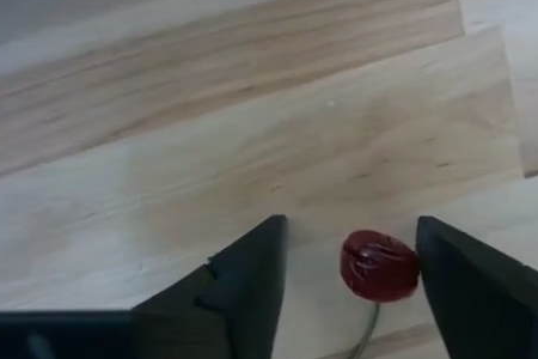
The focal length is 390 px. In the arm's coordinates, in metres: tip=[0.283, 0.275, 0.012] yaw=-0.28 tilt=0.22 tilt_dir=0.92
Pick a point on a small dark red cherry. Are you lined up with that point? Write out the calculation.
Small dark red cherry: at (380, 267)
Where the gripper would land: (353, 231)
Error right in the picture ≈ 0.005 m
Error up in the picture ≈ -0.005 m
Picture right, in the arm's axes = (cos(yaw), sin(yaw)) = (cos(-0.28), sin(-0.28)) = (0.961, -0.276)
Picture up, in the arm's axes = (-sin(yaw), cos(yaw)) = (0.276, 0.961)
Move = error right * picture right + error up * picture up = 0.005 * (0.961, -0.276) + (-0.005) * (0.276, 0.961) = (0.003, -0.006) m
Target = tip + move = (0.283, 0.275) + (0.003, -0.006) = (0.286, 0.269) m
Distance to move = sqrt(0.003^2 + (-0.006)^2) = 0.007 m
Lined up (within 0.02 m)? 0.007 < 0.02, so yes
